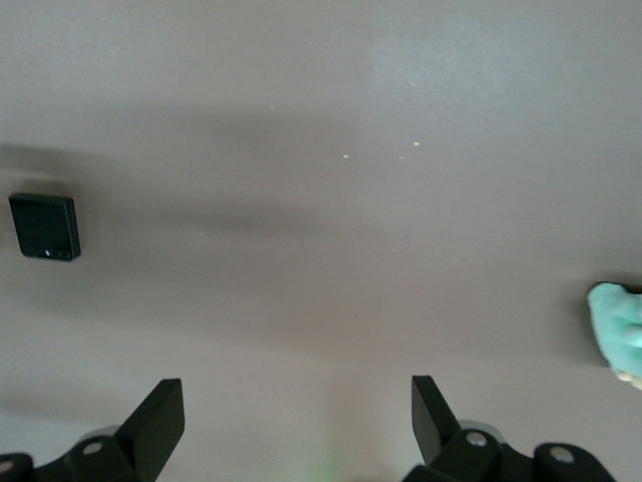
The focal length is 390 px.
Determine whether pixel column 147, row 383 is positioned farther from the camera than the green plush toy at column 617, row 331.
Yes
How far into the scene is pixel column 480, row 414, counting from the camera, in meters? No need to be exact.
0.57
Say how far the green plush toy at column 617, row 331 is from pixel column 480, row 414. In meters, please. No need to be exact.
0.23
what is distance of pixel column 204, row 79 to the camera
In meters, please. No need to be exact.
0.43
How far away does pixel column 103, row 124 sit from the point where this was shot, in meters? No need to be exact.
0.45
